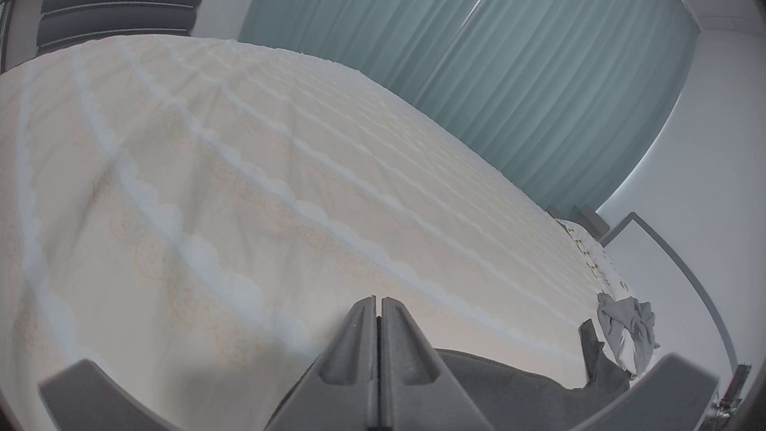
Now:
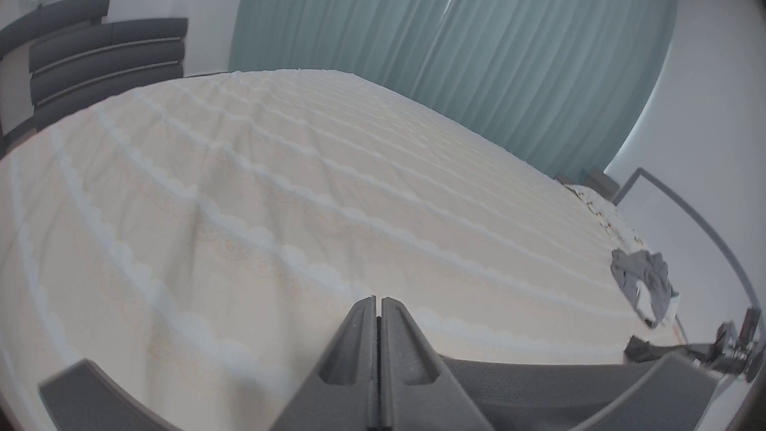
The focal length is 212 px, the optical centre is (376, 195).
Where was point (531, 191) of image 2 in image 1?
[525, 219]
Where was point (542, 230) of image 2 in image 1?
[536, 264]
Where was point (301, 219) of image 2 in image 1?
[233, 205]
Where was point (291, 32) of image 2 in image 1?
[305, 20]
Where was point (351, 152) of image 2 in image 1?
[331, 139]
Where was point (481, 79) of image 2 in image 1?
[487, 99]
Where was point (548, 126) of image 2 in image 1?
[548, 157]
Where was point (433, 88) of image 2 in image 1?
[437, 100]
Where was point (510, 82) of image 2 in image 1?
[517, 106]
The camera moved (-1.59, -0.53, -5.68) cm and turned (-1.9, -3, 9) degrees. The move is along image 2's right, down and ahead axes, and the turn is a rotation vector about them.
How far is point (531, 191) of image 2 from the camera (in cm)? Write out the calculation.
Same point in image 1: (525, 219)
Lens distortion: too large to triangulate
Depth ≈ 59.2 cm
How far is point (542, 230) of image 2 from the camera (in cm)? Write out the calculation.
Same point in image 1: (536, 264)
Lens distortion: too large to triangulate
Depth ≈ 37.0 cm
